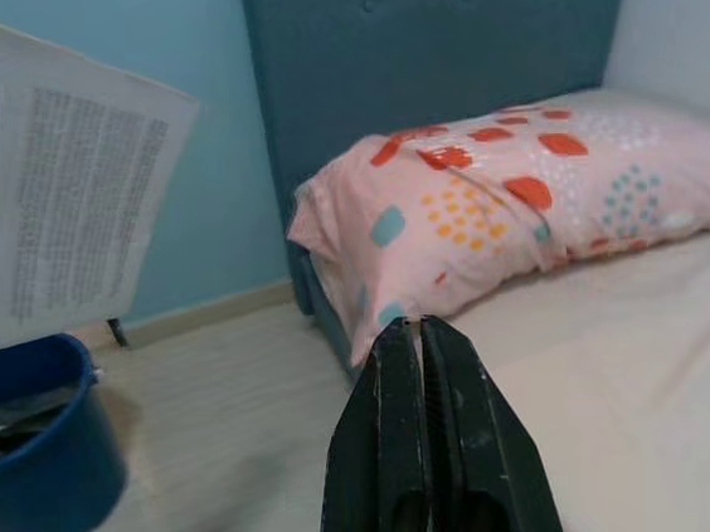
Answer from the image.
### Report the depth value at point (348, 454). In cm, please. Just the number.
7.2

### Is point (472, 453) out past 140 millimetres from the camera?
No.

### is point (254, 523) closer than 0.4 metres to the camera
No.

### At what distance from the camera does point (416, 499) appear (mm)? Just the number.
66

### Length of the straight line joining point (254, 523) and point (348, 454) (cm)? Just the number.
96.3

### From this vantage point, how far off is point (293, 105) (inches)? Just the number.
39.7

